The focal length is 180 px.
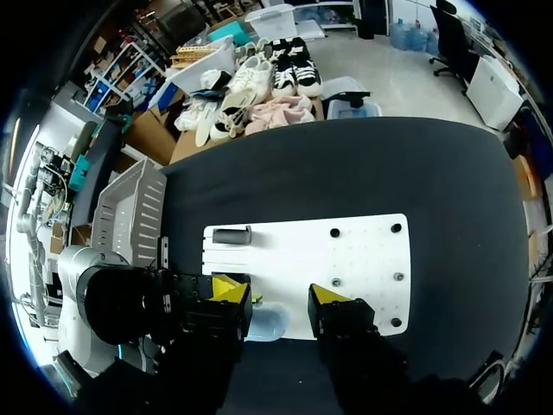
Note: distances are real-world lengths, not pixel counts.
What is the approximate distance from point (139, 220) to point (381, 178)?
1.361 ft

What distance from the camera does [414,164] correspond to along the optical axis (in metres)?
0.214

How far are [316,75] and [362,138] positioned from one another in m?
0.535

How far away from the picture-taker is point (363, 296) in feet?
0.626

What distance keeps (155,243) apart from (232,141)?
0.847 ft

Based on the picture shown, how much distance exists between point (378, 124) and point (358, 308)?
290 millimetres

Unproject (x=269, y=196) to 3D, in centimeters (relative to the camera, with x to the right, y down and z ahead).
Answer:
(-1.7, -3.0, 26.8)

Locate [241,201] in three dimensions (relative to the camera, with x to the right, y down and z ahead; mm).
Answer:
(-61, -24, 280)

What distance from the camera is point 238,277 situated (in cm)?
22.3

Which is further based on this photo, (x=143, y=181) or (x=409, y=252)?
(x=143, y=181)

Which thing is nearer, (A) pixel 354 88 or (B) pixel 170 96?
(A) pixel 354 88

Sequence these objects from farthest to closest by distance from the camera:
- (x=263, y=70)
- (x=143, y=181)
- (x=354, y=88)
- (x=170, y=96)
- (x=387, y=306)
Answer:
(x=170, y=96)
(x=354, y=88)
(x=263, y=70)
(x=143, y=181)
(x=387, y=306)

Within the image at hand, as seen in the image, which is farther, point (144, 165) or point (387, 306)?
point (144, 165)

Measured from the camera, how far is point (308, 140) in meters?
0.274

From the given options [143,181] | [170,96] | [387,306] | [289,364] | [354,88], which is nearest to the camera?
[387,306]

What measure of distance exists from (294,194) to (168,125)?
1.549 metres

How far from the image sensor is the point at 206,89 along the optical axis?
0.698 meters

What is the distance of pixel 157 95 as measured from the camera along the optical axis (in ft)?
4.419

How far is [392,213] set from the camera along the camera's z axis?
0.211 m

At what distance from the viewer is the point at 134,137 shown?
1008mm

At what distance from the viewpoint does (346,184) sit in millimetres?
239

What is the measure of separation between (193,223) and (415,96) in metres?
1.826

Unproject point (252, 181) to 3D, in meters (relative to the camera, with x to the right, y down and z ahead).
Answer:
(-0.044, -0.057, 0.283)
